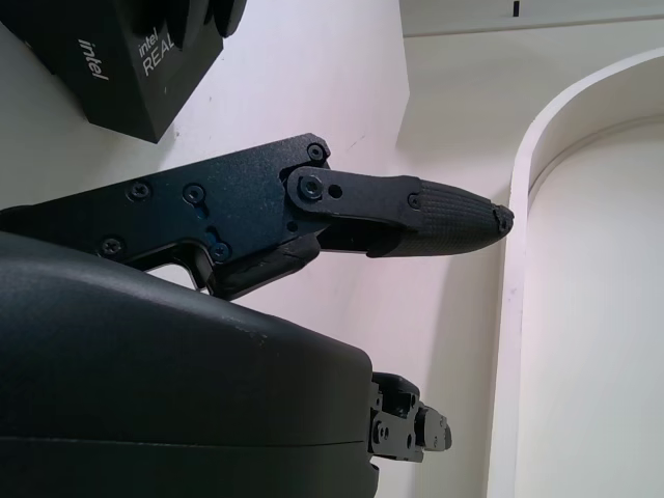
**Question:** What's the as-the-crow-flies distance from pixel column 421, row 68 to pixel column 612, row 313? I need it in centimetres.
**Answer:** 108.9 cm

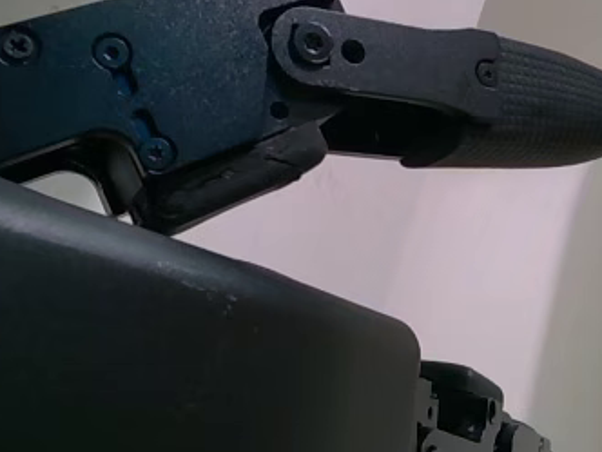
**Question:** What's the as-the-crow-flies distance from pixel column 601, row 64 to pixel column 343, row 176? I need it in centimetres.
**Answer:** 74.1 cm

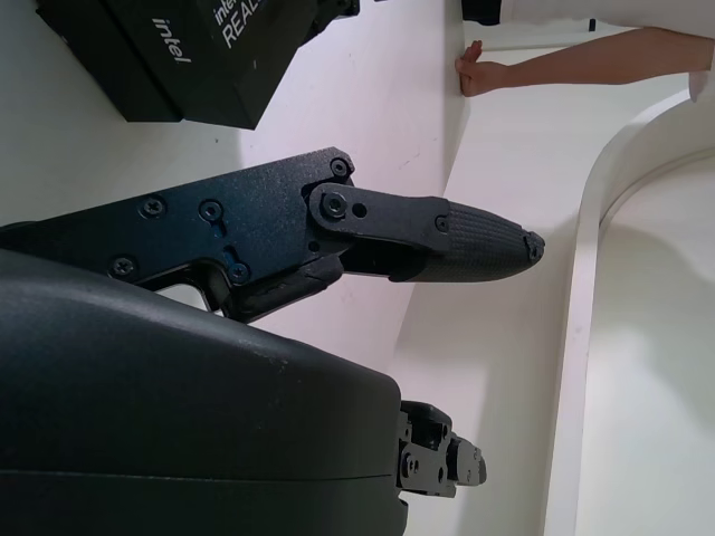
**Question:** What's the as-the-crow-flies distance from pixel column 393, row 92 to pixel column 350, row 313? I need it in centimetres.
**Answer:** 29.3 cm

